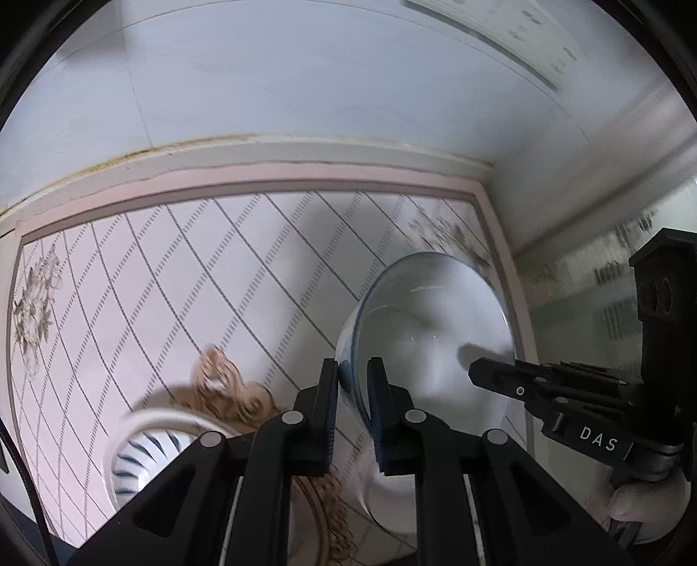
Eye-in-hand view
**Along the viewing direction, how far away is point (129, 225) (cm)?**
25.2

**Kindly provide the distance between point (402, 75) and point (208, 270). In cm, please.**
31.5

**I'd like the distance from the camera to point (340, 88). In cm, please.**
24.2

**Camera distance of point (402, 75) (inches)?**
9.0

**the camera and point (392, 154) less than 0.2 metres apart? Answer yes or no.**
No.

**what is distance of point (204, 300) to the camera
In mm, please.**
258

